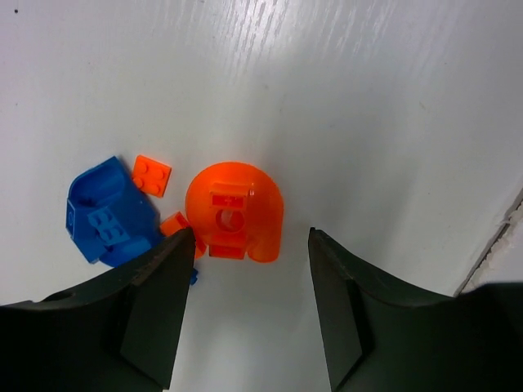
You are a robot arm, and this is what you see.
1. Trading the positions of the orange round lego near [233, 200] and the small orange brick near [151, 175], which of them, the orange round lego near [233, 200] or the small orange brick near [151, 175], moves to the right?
The small orange brick
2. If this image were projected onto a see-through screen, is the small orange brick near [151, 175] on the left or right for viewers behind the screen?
Right
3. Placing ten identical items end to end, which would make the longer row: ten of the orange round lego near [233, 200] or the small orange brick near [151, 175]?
The orange round lego
